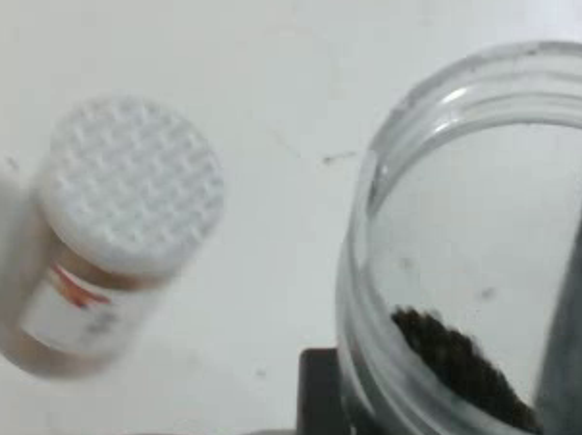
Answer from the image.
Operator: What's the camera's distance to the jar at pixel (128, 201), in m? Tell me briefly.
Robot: Measured from the camera, the jar at pixel (128, 201) is 0.398 m away.
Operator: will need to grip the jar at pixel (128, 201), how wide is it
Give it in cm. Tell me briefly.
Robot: The jar at pixel (128, 201) measures 5.6 cm across.
